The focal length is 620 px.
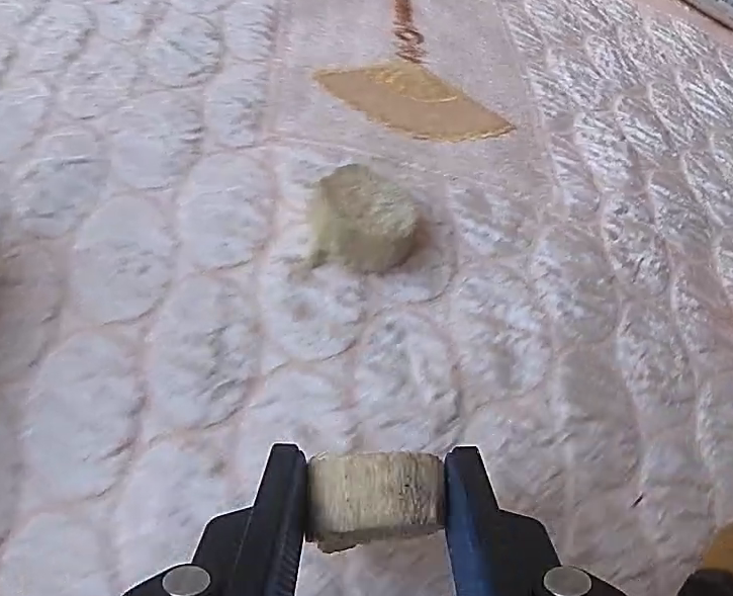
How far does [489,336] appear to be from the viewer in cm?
17.9

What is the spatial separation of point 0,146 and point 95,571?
0.452 ft

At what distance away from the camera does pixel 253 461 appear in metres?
0.146

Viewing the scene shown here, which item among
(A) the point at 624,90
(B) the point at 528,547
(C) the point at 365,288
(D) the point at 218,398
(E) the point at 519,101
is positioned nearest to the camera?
(B) the point at 528,547

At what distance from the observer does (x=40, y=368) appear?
145 mm

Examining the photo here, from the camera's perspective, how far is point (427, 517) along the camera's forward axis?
0.353 feet

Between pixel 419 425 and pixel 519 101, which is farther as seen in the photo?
pixel 519 101

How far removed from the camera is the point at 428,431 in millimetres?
159

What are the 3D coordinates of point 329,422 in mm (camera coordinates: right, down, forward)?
(-9, 31, 155)

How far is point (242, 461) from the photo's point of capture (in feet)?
0.477

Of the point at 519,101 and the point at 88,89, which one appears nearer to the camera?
the point at 88,89

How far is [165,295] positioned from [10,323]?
44 mm

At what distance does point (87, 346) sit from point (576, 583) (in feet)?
0.424

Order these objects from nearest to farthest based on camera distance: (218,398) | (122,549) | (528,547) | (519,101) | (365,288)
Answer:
(528,547) < (122,549) < (218,398) < (365,288) < (519,101)

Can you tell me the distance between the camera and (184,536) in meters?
0.133

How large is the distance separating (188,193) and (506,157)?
11.3cm

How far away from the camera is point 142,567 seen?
127mm

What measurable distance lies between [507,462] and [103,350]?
0.110m

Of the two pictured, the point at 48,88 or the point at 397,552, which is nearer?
the point at 397,552

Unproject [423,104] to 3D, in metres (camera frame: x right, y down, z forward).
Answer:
(0.021, -0.072, 0.224)

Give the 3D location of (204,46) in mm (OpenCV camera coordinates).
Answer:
(-62, -96, 219)

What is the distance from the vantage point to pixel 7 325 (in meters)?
0.148

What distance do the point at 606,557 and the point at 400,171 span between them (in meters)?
0.136
